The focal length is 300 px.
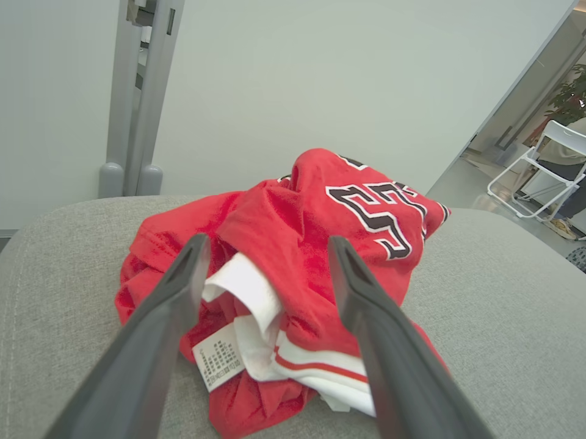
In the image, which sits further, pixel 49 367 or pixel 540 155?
pixel 540 155

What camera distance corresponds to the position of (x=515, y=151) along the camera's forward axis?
394.6cm

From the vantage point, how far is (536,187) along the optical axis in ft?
9.66

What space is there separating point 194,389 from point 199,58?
476 mm

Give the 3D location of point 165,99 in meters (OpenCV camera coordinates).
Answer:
(-0.214, -0.203, 0.480)

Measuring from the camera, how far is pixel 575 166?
2407 mm

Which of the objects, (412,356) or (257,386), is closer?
(412,356)

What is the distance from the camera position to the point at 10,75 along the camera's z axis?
1.145ft

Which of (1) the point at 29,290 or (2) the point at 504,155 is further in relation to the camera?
(2) the point at 504,155

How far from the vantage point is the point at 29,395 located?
146mm

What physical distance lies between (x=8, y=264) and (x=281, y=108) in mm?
513

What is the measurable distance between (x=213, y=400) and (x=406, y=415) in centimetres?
13.1

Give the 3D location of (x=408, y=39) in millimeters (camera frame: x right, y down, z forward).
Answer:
(239, -377, 644)

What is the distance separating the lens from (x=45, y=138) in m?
0.42

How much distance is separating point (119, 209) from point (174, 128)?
293 millimetres

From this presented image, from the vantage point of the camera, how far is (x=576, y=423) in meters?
0.29

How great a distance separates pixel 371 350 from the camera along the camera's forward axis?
7.5cm

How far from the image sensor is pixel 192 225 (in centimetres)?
19.4

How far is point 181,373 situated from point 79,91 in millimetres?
445

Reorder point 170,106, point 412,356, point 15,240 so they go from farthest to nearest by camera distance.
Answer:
point 170,106
point 15,240
point 412,356

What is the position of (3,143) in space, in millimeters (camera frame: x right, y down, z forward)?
(-435, -115, 391)

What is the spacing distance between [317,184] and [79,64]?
1.394ft

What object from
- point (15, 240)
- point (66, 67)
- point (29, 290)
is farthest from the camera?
point (66, 67)
